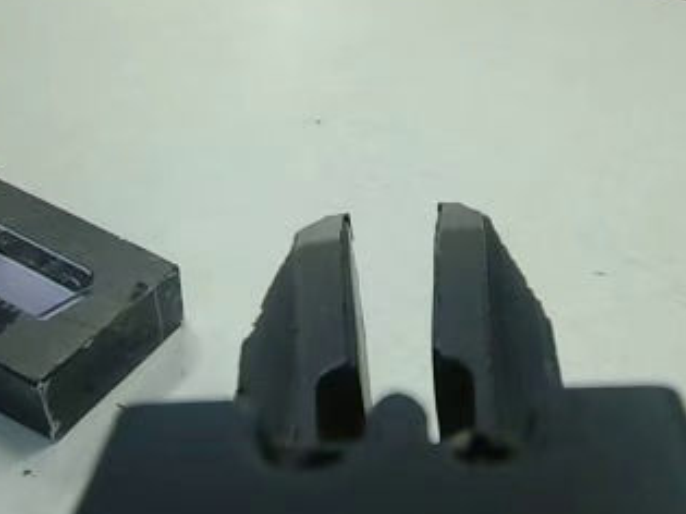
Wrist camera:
Prompt: How far does the box seen at column 64, row 345 lie from the point of view of this shot in inches? Answer in a sentence.
Response: From where the picture was taken, the box seen at column 64, row 345 is about 7.2 inches away.

Prompt: How far does the spot at pixel column 554, row 18 lie from the point of view of this shot in inches? Answer in a sentence.
Response: From where the picture was taken, the spot at pixel column 554, row 18 is about 18.2 inches away.

Prompt: How far does the spot at pixel column 539, row 216 lie from the point of view of this shot in inches? Answer in a sentence.
Response: From where the picture was taken, the spot at pixel column 539, row 216 is about 11.2 inches away.

Prompt: How far does the spot at pixel column 486, row 66 lie from the point of view of this shot in inches? Answer in a sentence.
Response: From where the picture was taken, the spot at pixel column 486, row 66 is about 15.3 inches away.

Prompt: How far does the spot at pixel column 109, row 92 lie from the point of view of this shot in inches? Answer in a sentence.
Response: From where the picture was taken, the spot at pixel column 109, row 92 is about 12.6 inches away.

Prompt: How far does the spot at pixel column 223, row 42 lie from the point of view of this shot in inches? Answer in a sentence.
Response: From where the picture was taken, the spot at pixel column 223, row 42 is about 14.7 inches away.

Prompt: Based on this photo, what's the distance between the spot at pixel column 539, row 216 and the box seen at column 64, row 345 in inches? Answer in a sentence.
Response: The vector from the spot at pixel column 539, row 216 to the box seen at column 64, row 345 has a length of 7.7 inches.

Prompt: Distance between the spot at pixel column 223, row 42 and the spot at pixel column 486, row 66 please
Report lengths in inches. Answer in a sentence.
Response: The real-world distance between the spot at pixel column 223, row 42 and the spot at pixel column 486, row 66 is approximately 6.1 inches.

